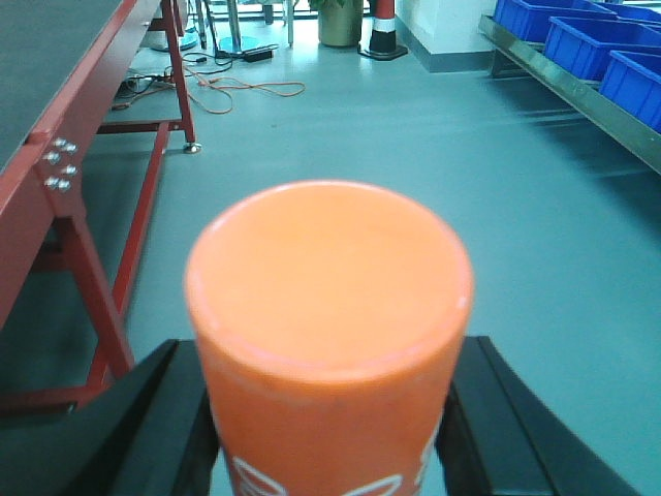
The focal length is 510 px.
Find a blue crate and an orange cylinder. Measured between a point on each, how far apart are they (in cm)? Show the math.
Blue crate: pixel (632, 80), depth ≈ 180.5 cm
Orange cylinder: pixel (328, 288), depth ≈ 8.6 cm
Difference across the image ≈ 122.1 cm
Depth difference = 180.5 - 8.6 = 171.9 cm
Total distance = √(difference across the image² + depth difference²) = √(122.1² + 171.9²) = 210.9 cm
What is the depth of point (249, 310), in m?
0.082
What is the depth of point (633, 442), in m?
1.213
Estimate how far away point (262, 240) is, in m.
0.095
